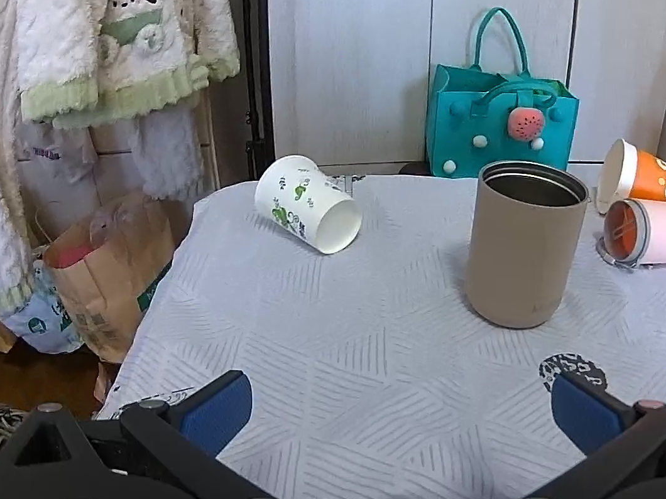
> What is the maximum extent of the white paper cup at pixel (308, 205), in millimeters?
101 mm
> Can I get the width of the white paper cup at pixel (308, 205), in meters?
0.058 m
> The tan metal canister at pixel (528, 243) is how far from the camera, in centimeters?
29.2 cm
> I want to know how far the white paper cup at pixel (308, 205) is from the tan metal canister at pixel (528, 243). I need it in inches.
7.3 in
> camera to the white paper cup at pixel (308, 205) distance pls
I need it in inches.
15.1 in
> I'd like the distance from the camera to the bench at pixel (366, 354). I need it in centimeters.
30.6 cm
